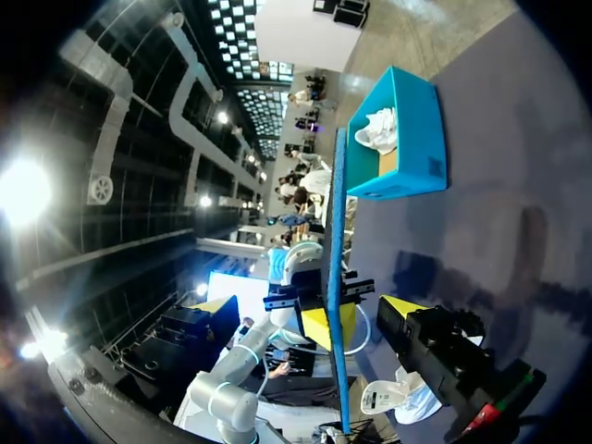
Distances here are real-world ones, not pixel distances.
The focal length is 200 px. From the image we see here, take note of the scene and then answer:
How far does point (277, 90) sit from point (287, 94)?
1.455 feet

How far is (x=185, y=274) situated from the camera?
5.631 metres

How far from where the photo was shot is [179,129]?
13.730 feet

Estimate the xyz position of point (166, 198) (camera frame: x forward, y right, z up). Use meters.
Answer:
(4.485, -4.136, 0.839)

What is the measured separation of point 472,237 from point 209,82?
7442 millimetres

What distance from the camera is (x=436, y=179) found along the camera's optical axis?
13.27 inches

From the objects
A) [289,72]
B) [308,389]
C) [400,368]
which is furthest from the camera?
[289,72]

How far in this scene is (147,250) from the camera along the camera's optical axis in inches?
156.58

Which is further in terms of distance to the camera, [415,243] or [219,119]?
[219,119]

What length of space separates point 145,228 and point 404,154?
5755 mm

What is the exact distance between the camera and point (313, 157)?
6176 millimetres

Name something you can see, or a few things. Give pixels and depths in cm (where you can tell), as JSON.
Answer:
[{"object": "insole", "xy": [375, 398]}, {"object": "shoebox", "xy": [416, 157], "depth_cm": 32.8}]

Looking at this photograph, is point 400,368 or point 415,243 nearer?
point 400,368

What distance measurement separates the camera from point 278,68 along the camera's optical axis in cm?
510.7

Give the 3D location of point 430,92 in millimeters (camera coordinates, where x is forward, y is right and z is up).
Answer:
(332, 307, 340)

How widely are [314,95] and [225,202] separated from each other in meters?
5.269

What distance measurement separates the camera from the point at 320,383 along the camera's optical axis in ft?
7.119

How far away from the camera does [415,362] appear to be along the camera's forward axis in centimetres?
6.1
